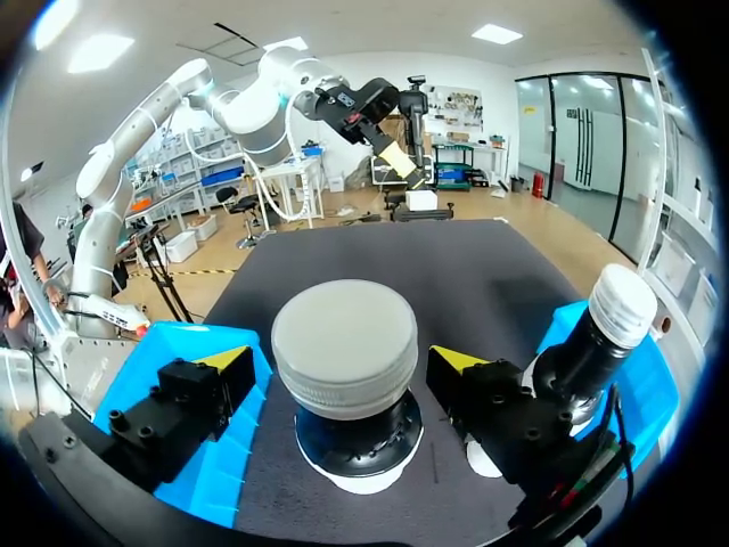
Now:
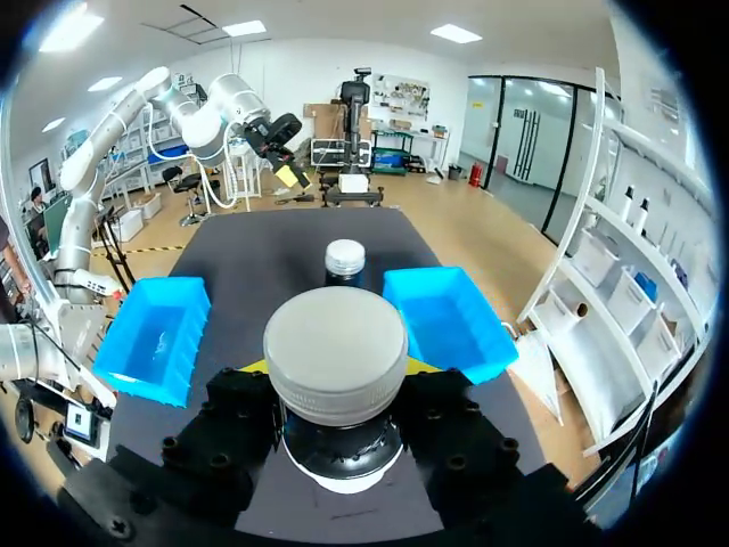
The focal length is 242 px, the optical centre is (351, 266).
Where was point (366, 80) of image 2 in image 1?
[421, 89]
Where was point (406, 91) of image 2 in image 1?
[458, 101]
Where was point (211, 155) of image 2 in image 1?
[269, 146]
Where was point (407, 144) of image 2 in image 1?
[467, 156]
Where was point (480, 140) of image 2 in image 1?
[537, 147]
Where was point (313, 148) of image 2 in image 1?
[374, 166]
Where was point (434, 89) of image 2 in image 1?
[485, 97]
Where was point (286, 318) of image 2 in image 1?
moved
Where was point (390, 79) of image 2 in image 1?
[441, 90]
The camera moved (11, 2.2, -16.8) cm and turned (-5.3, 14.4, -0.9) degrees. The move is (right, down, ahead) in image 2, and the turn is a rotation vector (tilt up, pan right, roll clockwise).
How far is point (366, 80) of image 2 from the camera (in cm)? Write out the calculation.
In image 1: (421, 89)
Lens distortion: too large to triangulate
Depth ≈ 321.8 cm
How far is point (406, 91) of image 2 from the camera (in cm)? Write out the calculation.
In image 1: (458, 101)
Lens distortion: too large to triangulate
Depth ≈ 341.0 cm
